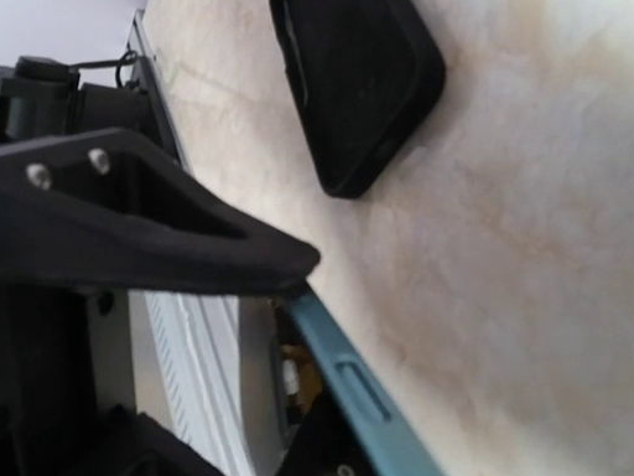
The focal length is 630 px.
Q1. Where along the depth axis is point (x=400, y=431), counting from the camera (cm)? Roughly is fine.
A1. 8

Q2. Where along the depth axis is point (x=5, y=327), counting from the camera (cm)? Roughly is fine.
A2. 14

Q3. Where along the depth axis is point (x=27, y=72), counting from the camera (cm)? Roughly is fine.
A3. 48

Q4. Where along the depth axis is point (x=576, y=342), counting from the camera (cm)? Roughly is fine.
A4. 16

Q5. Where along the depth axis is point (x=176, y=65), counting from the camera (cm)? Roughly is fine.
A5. 52

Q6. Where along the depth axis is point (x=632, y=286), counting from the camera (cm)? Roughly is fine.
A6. 14

